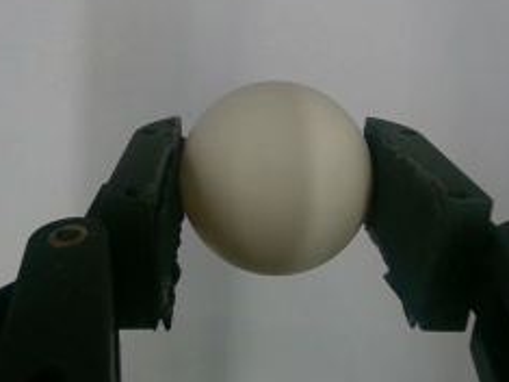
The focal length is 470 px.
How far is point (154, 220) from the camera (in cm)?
6.9
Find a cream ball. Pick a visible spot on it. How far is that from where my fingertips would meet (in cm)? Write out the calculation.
Where the fingertips would meet: pixel (271, 157), depth ≈ 11.4 cm
Cream ball: pixel (276, 181), depth ≈ 7.6 cm
Ahead = object depth - fingertip depth = 7.6 - 11.4 = -3.8 cm
Right of the fingertips ≈ -0.2 cm
Down from the fingertips ≈ 0.1 cm
Distance = sqrt(ahead^2 + right^2 + down^2) = sqrt((-3.8)^2 + (-0.2)^2 + 0.1^2) = 3.8 cm
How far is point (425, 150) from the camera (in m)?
0.079
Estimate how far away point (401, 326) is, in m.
0.266
